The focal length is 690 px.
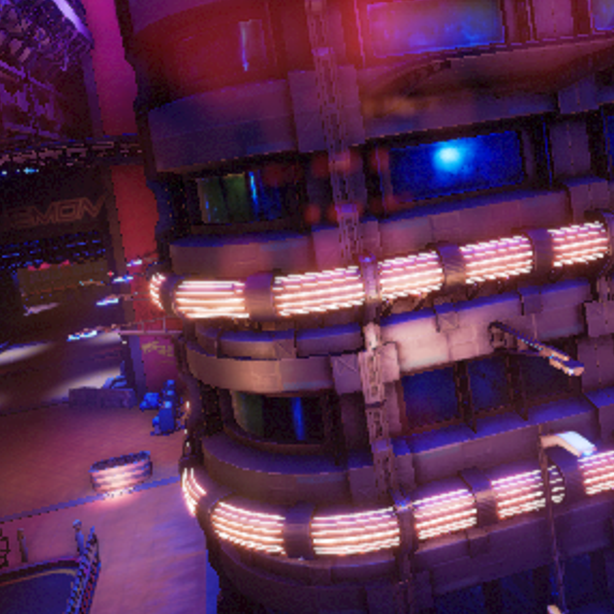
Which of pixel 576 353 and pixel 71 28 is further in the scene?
pixel 71 28

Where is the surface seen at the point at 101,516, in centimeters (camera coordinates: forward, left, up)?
(2642, 719, -712)

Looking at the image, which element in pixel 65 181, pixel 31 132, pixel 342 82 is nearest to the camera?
pixel 342 82

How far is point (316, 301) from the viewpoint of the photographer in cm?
1275

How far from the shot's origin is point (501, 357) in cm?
1509

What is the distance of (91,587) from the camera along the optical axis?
22.2m

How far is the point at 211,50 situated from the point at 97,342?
1682 inches

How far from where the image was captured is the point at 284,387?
1408cm

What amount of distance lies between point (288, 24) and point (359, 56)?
155cm

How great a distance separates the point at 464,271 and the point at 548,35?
18.0 feet

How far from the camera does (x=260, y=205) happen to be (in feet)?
46.0

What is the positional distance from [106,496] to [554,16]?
23.1 meters

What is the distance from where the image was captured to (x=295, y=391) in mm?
14015

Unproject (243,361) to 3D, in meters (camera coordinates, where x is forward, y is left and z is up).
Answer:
(14.36, 1.25, -0.99)

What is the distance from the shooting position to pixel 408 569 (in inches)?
575

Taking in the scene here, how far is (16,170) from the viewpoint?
34.9m

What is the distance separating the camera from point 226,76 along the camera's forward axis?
13.3 meters

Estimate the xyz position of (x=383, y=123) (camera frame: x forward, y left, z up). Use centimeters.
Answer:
(1298, -150, 363)

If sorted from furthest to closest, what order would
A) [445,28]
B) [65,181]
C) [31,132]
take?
[65,181] > [31,132] > [445,28]

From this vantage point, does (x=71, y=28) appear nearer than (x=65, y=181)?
Yes

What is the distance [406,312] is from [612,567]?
770cm

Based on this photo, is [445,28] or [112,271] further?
[112,271]

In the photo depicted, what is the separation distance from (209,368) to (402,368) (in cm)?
414
